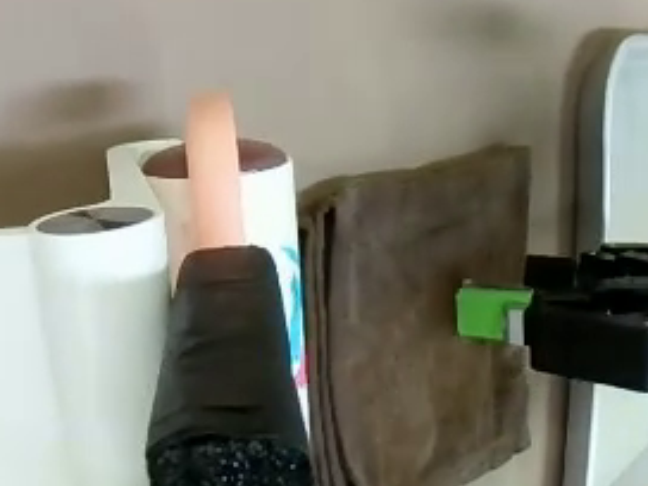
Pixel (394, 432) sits 373 mm from the camera.
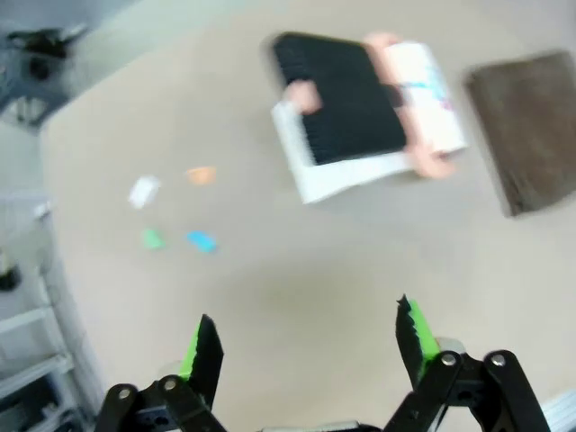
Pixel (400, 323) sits 130 mm from the camera.
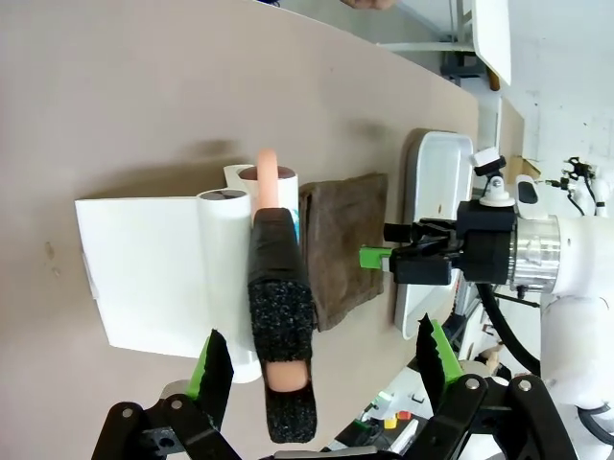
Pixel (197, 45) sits 207 mm from the camera.
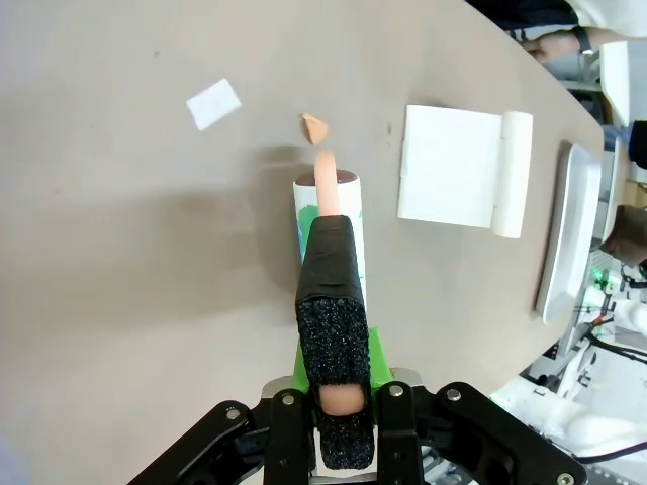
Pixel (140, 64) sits 167 mm from the camera.
